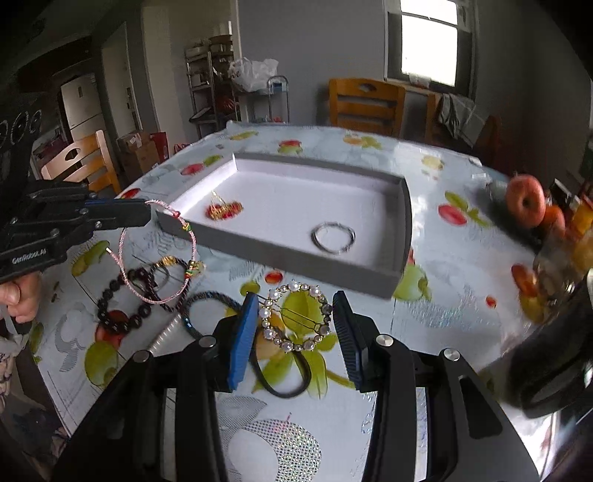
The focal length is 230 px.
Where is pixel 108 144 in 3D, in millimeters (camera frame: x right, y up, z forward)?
(-2645, 1413, 2221)

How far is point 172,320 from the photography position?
179 millimetres

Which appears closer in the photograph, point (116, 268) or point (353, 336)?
point (353, 336)

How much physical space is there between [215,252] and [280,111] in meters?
1.299

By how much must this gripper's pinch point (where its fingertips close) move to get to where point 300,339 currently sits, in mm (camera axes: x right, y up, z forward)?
(4, -40, 41)

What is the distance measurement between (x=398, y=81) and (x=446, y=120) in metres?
0.384

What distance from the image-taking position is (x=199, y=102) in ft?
6.976

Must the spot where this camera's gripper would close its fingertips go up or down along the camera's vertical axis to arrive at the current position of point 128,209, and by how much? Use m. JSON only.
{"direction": "up", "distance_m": 0.059}

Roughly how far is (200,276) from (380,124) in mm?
1257

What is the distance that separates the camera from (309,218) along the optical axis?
0.281 m

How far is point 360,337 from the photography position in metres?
0.080

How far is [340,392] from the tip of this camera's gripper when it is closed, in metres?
0.079

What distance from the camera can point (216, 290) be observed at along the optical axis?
21.0 cm

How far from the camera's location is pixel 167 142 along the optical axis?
1923 millimetres

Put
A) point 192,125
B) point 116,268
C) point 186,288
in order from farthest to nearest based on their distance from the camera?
point 192,125 > point 116,268 > point 186,288

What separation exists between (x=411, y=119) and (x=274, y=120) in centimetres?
79.2

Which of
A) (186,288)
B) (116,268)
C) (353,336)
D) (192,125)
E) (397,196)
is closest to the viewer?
(353,336)

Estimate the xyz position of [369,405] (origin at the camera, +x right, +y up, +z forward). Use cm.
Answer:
(5.5, -11.6, 12.7)

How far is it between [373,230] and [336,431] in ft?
0.708

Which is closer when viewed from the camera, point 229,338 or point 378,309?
point 229,338

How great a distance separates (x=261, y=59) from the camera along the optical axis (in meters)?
1.089

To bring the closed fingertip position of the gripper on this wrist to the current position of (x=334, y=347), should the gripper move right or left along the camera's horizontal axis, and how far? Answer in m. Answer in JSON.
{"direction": "right", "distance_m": 0.031}

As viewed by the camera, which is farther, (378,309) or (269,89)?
(269,89)

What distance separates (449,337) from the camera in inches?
6.11

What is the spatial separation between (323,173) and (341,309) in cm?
27.4

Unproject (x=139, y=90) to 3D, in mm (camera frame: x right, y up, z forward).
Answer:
(-1605, 1593, 1563)

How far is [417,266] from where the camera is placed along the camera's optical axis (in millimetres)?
219
